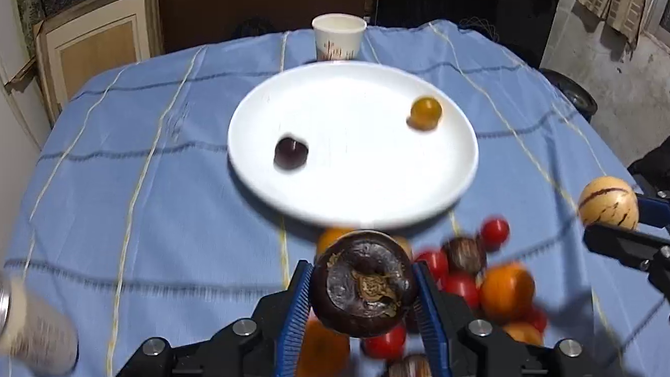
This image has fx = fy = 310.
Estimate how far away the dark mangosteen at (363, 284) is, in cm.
11.2
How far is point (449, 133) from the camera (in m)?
0.340
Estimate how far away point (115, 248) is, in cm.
21.7
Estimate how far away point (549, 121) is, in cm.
38.2
